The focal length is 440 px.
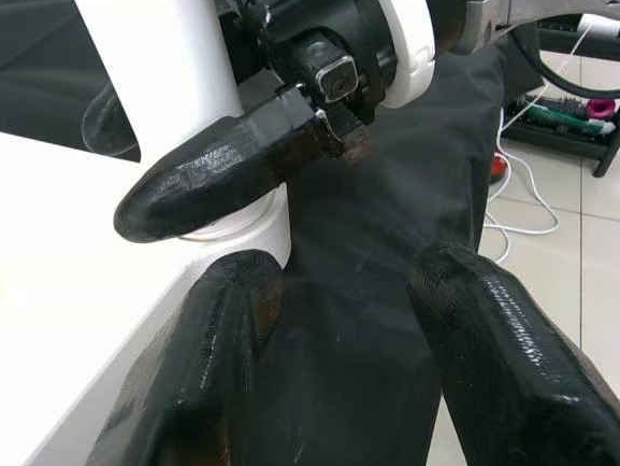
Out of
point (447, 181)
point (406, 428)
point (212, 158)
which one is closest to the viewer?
point (212, 158)

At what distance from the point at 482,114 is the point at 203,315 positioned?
27.3cm

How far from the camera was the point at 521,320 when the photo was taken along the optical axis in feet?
0.214

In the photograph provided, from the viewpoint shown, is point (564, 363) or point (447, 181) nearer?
point (564, 363)

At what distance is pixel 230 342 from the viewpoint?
6.6 cm

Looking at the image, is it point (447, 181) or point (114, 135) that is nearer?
point (114, 135)

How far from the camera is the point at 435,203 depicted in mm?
243

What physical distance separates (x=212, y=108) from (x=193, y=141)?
0.038ft

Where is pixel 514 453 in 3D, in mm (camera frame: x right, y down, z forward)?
(28, 30, 61)

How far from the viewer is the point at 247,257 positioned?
92 millimetres

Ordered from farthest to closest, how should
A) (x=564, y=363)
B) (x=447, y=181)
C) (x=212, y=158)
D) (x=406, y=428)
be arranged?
(x=447, y=181), (x=406, y=428), (x=212, y=158), (x=564, y=363)

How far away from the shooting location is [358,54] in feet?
0.417

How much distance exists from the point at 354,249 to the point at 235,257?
141mm

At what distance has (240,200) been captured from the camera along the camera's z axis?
0.127 m

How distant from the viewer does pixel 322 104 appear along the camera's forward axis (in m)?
0.124

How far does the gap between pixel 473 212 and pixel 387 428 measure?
12.7cm

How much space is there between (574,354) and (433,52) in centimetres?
10.4

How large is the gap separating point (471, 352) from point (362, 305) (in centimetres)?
13.9

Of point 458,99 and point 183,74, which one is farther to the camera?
point 458,99

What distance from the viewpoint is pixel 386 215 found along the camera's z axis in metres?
0.239

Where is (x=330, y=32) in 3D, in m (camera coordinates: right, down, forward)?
(0.006, -0.056, 0.124)

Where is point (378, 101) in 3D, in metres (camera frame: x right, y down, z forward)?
(0.022, -0.041, 0.141)

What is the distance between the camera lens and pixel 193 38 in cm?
12.5
